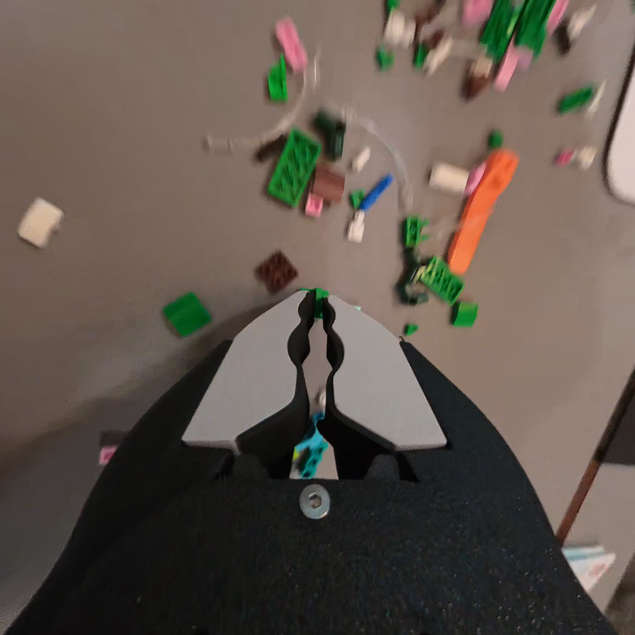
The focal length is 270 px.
Compared to the spot at <97, 610>, how much farther from the lens is the spot at <203, 243>?
93mm farther.

Compared to the spot at <6, 298>, how much farther from the lens is the spot at <20, 590>?
27mm farther.

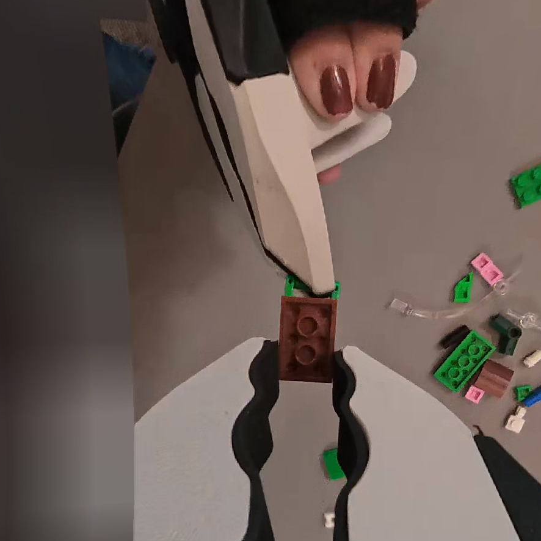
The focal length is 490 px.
Compared to the brown brick located at <308, 339>, how much farther from the lens is the spot at <183, 160>?
166mm farther.

